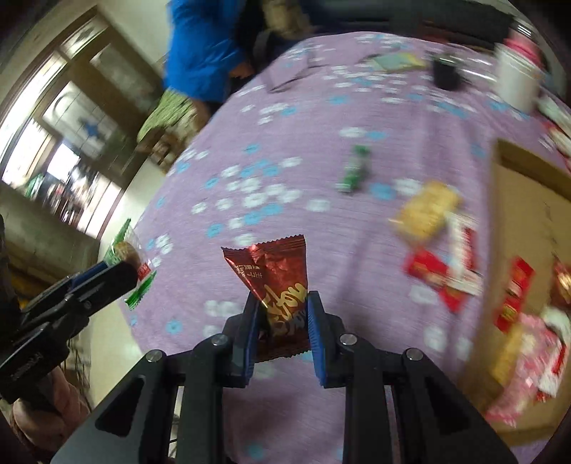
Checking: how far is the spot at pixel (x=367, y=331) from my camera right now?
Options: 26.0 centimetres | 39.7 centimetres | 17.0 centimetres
17.0 centimetres
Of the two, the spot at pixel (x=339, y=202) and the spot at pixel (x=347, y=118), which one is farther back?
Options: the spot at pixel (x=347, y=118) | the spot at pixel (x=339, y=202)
the spot at pixel (x=347, y=118)
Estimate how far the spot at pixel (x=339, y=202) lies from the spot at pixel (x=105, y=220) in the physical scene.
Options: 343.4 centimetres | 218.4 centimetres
343.4 centimetres
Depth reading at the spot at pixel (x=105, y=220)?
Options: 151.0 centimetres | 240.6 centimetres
240.6 centimetres
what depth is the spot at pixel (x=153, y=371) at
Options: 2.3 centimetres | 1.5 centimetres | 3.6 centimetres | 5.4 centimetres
5.4 centimetres
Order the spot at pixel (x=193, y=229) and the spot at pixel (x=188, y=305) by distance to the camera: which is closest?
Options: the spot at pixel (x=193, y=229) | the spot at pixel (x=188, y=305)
the spot at pixel (x=188, y=305)
